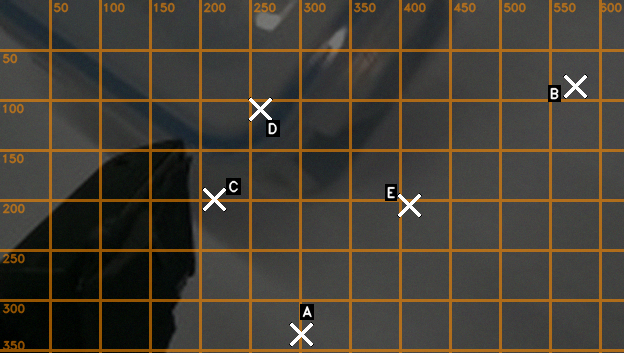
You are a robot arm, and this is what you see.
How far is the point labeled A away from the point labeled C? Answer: Close to 5.1 centimetres.
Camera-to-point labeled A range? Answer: The camera is 17.3 centimetres from the point labeled A.
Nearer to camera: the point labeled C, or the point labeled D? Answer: Closer: the point labeled D
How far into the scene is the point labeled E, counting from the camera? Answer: That's 17.4 centimetres.
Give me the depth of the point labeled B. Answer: It's 16.9 centimetres away.
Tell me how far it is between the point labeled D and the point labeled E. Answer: It's about 5.5 centimetres.
